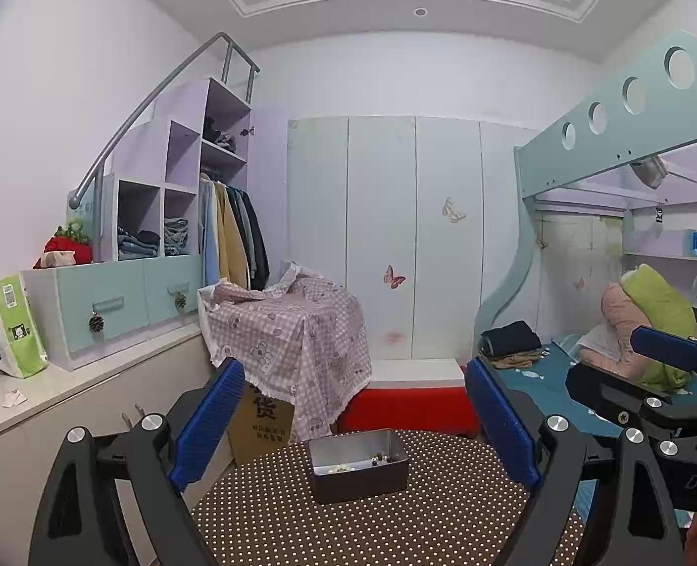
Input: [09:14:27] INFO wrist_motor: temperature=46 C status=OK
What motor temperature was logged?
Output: The logged motor temperature was 46 °C.
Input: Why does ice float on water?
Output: Ice floats because it is less dense than liquid water.
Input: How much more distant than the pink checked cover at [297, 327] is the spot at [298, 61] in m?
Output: 0.63 m
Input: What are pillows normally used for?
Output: resting your head on
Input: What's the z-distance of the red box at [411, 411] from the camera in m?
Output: 1.47 m
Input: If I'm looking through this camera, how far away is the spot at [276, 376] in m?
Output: 1.05 m
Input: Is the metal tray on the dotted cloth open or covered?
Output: open
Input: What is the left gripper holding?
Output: nothing
